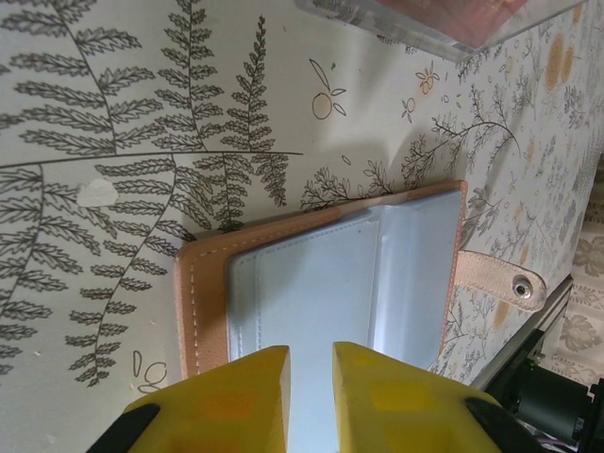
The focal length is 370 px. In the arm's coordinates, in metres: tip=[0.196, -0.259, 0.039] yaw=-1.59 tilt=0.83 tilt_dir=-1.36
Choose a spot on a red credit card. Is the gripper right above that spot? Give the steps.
Red credit card: at (470, 21)
Where the gripper would land: (270, 337)
Gap right in the image ≈ 0.090 m
Gap up in the image ≈ 0.093 m
Image right, in the arm's axes = (cos(yaw), sin(yaw)) = (cos(-1.59), sin(-1.59)) = (-0.019, -1.000)
Image up, in the arm's axes = (-sin(yaw), cos(yaw)) = (1.000, -0.019)
Move = gap right * image right + gap up * image up = 0.090 * (-0.019, -1.000) + 0.093 * (1.000, -0.019) = (0.091, -0.092) m
Goal = tip + move = (0.196, -0.259) + (0.091, -0.092) = (0.287, -0.351) m
Length of the move = sqrt(0.091^2 + (-0.092)^2) = 0.129 m
Lined up (within 0.02 m)? 0.129 >= 0.02, so no
